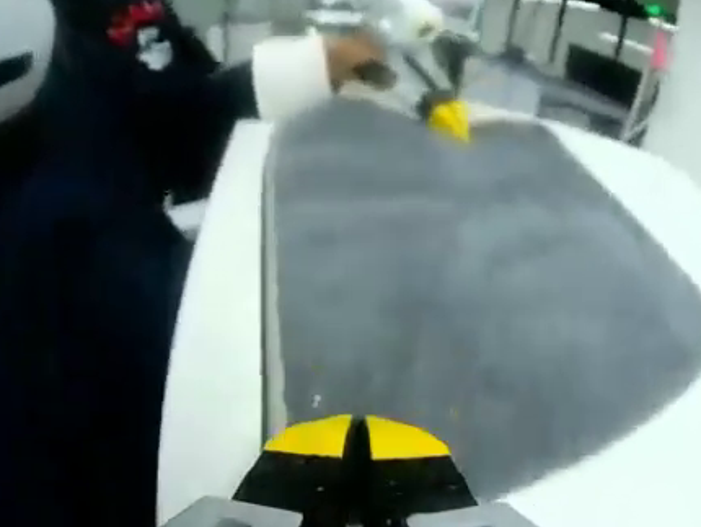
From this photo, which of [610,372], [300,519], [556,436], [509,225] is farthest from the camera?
[509,225]

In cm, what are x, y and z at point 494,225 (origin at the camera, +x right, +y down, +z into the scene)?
(10.1, -2.6, 22.7)

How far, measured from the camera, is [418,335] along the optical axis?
0.15 meters

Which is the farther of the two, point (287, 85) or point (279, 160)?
point (287, 85)

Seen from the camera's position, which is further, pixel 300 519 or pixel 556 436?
pixel 556 436

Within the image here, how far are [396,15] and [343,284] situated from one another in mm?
300

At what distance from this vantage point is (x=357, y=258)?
0.617ft

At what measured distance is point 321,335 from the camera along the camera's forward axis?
0.15m

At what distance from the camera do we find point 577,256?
21.0cm

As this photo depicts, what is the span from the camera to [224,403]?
122mm

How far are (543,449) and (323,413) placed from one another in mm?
91

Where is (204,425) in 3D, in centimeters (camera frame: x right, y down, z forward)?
(-5.6, 6.2, 11.4)

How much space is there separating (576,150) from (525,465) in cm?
54.1

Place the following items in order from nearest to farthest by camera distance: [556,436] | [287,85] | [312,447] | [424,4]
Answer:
[312,447], [556,436], [424,4], [287,85]

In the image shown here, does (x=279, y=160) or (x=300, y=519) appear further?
(x=279, y=160)

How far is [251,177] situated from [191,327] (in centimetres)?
14.6

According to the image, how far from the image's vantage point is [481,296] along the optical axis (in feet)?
0.57

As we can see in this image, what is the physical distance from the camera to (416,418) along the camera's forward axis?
4.74 inches

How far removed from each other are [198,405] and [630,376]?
0.21 metres

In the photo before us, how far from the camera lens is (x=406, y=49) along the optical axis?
327 millimetres

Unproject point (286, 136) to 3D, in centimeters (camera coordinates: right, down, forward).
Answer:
(-6.1, -12.0, 30.8)

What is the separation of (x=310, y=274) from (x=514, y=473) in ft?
0.44

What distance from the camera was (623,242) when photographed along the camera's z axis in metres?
0.24
